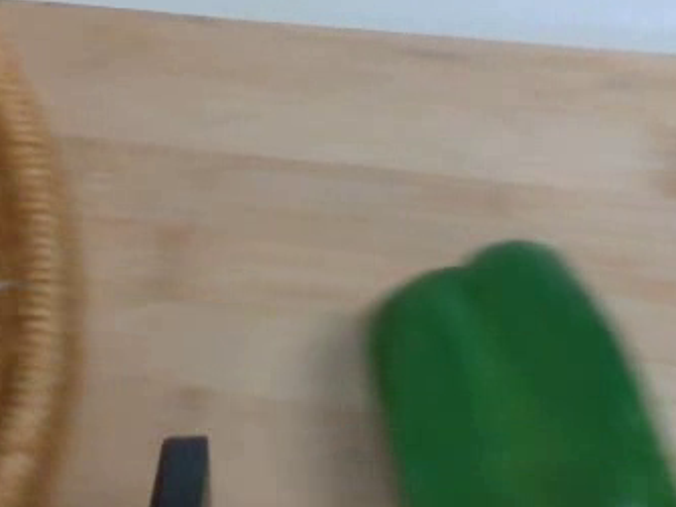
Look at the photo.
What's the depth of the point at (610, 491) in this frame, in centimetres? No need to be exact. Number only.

26

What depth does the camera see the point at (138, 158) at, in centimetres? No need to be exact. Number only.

37

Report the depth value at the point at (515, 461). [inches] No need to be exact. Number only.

10

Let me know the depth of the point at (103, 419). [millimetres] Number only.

337

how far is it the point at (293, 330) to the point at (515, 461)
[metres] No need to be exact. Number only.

0.10

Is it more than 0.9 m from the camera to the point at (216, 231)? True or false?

false

